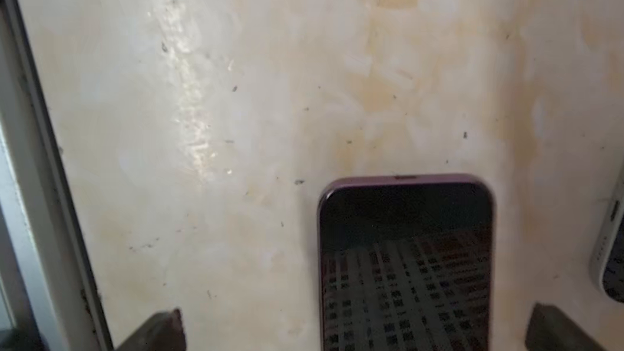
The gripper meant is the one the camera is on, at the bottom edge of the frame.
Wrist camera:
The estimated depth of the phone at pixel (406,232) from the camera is 16.7cm.
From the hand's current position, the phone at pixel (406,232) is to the right.
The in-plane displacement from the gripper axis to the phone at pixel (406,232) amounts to 2.3cm right and 2.6cm down.
